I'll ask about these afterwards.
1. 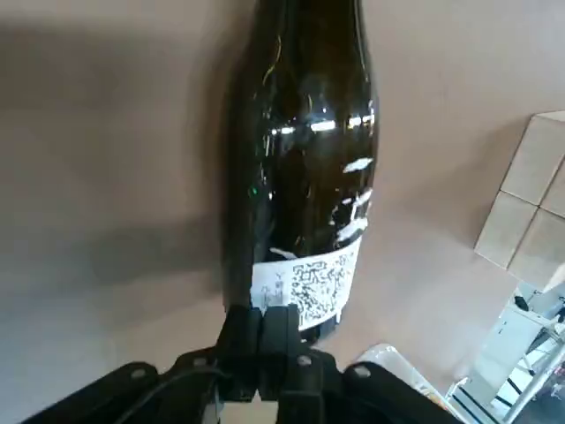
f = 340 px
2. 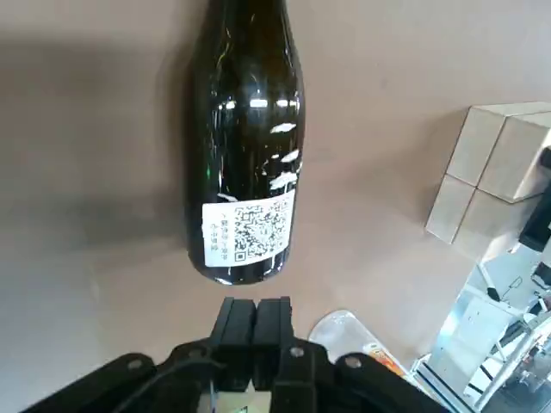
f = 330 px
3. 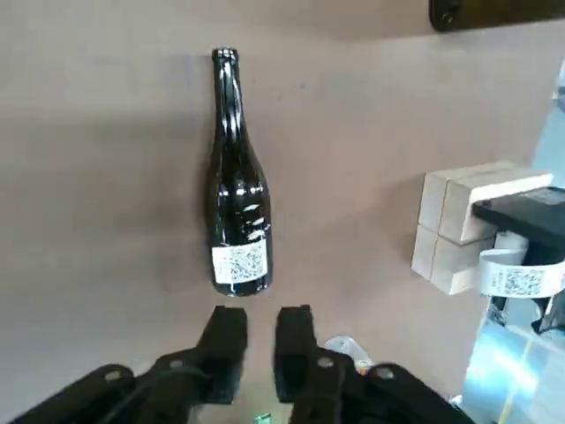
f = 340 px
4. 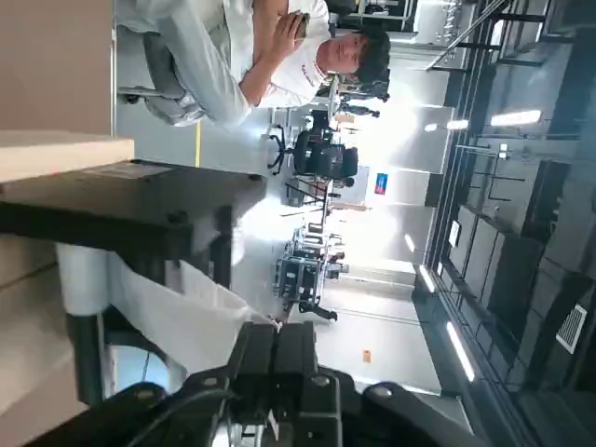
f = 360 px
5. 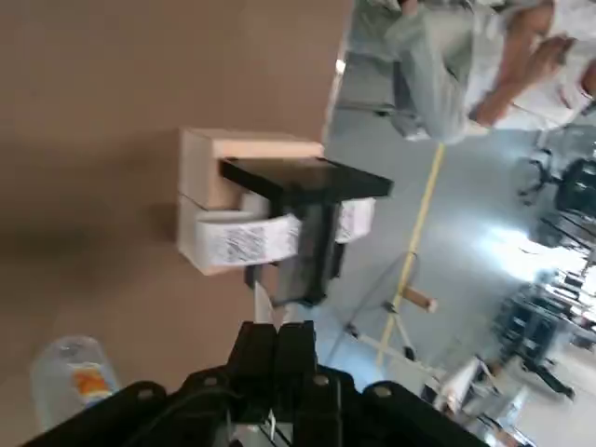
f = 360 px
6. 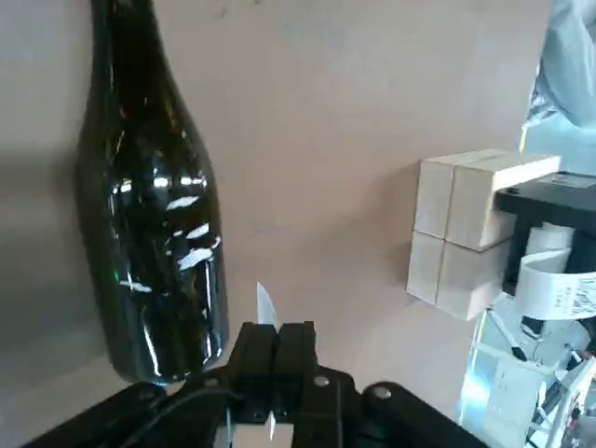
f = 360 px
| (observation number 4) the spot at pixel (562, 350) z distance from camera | 3.834 m. |
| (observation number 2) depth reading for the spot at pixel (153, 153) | 0.251 m. |
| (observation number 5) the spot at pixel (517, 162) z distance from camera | 3.559 m. |
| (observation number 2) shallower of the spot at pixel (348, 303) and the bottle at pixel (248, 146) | The bottle at pixel (248, 146). |
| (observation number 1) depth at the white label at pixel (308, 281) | 0.177 m. |
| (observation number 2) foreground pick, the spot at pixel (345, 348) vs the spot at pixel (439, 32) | The spot at pixel (439, 32). |
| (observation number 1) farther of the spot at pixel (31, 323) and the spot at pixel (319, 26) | The spot at pixel (31, 323). |
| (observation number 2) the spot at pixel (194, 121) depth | 0.203 m. |
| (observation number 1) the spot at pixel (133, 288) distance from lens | 0.225 m. |
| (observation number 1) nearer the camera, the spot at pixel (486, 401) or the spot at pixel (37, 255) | The spot at pixel (37, 255). |
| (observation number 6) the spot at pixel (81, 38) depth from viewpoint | 0.220 m. |
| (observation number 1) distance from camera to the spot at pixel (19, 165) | 0.159 m. |
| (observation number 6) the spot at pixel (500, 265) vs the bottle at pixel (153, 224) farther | The spot at pixel (500, 265). |
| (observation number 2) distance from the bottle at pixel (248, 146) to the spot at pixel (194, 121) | 0.038 m. |
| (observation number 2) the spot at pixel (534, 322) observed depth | 2.018 m. |
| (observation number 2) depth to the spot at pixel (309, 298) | 0.462 m. |
